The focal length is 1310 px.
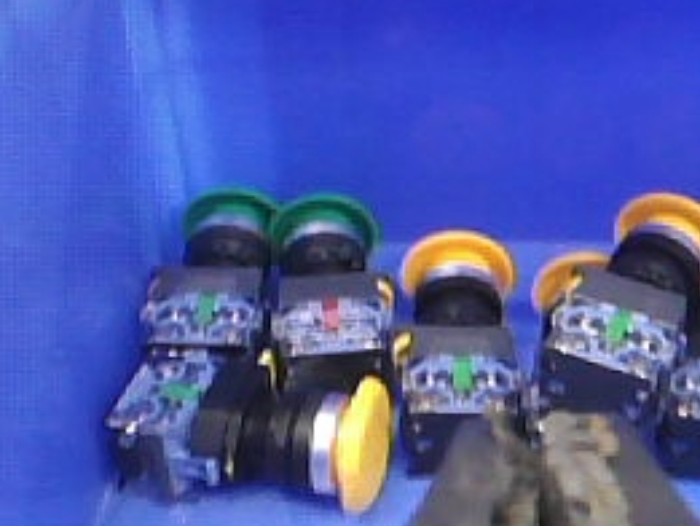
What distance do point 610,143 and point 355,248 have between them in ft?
0.327

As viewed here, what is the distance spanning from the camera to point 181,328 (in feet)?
1.384

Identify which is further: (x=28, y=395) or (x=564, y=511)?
(x=28, y=395)

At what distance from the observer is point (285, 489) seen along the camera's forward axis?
0.400 metres

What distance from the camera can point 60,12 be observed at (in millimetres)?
373

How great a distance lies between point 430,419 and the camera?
1.282ft

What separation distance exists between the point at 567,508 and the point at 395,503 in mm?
302

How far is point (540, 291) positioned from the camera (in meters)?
0.438

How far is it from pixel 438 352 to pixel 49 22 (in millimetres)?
147

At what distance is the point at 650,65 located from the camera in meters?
0.444

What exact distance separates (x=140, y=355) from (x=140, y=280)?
24 millimetres

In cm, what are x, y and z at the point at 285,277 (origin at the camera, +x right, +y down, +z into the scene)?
(-2.1, 0.5, 44.7)

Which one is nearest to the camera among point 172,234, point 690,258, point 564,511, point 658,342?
point 564,511

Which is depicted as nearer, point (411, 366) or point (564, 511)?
point (564, 511)

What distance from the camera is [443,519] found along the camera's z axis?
0.098 m

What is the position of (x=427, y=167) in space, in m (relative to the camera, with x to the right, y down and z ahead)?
(0.028, -0.035, 0.477)

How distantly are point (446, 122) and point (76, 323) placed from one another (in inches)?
6.00

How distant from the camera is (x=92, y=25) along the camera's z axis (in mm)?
398

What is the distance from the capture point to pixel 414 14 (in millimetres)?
442

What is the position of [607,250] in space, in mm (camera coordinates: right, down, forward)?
(96, -4, 485)

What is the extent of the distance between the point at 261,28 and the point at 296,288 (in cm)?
9.0

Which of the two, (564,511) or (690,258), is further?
(690,258)

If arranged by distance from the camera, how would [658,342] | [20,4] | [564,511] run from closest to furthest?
[564,511] < [20,4] < [658,342]
